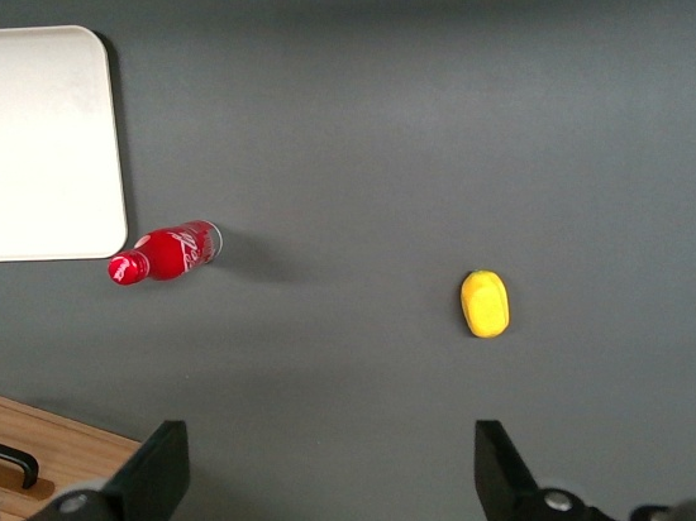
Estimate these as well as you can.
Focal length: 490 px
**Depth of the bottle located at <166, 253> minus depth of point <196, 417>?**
roughly -0.170 meters

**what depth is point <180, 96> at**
roughly 0.566 meters

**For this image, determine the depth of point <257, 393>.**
roughly 0.622 meters

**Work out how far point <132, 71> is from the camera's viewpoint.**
roughly 0.564 meters

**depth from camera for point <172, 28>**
roughly 0.554 meters

